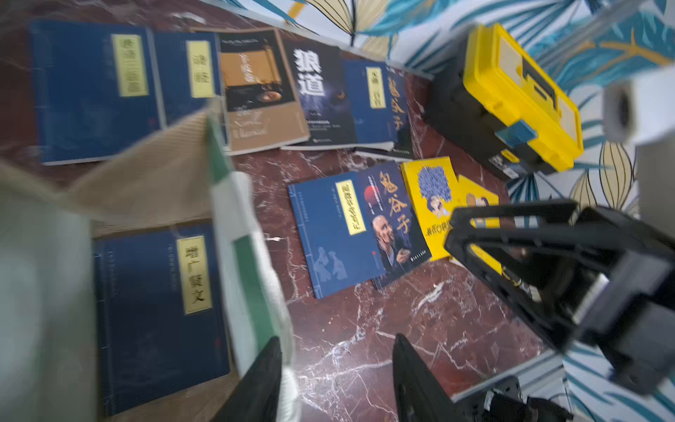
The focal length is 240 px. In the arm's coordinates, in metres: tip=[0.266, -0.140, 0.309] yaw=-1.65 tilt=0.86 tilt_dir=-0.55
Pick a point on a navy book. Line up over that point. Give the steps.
Navy book: at (162, 343)
Where the gripper would land: (245, 298)
Error right in the image ≈ -0.091 m
Error up in the image ≈ -0.046 m
Image right, in the arm's axes = (cos(yaw), sin(yaw)) = (cos(-1.65), sin(-1.65)) = (-0.079, -0.997)
Image up, in the arm's axes = (-sin(yaw), cos(yaw)) = (0.997, -0.079)
Move = error right × image right + error up × image up = -0.091 × (-0.079, -0.997) + (-0.046) × (0.997, -0.079) = (-0.039, 0.094) m
New position = tip + move = (0.266, -0.140) + (-0.039, 0.094) = (0.227, -0.046) m
Distance to move = √((-0.039)² + 0.094²) = 0.102 m
Lined up already (within 0.02 m)? 0.102 ≥ 0.02, so no
